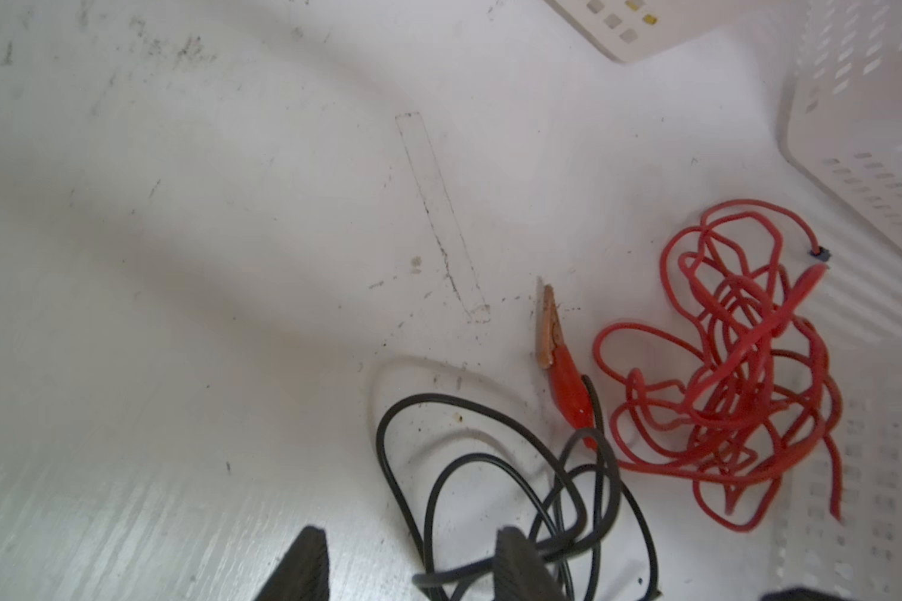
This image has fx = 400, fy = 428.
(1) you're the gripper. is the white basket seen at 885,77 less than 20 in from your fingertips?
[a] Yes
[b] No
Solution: [a]
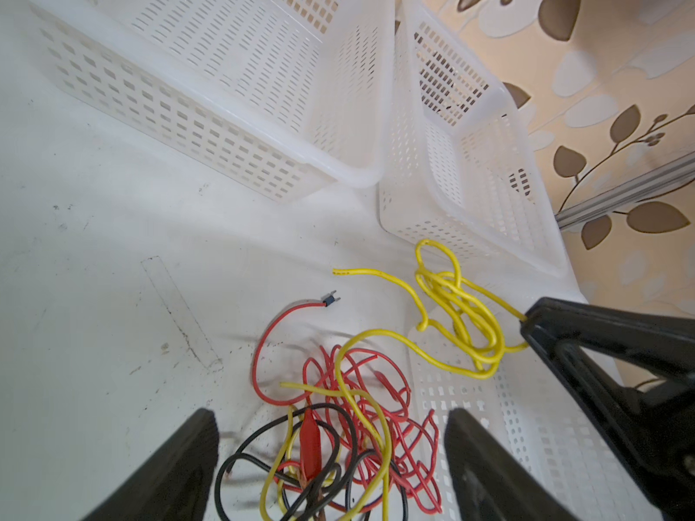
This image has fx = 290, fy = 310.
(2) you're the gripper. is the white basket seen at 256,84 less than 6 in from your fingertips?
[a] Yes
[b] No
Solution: [b]
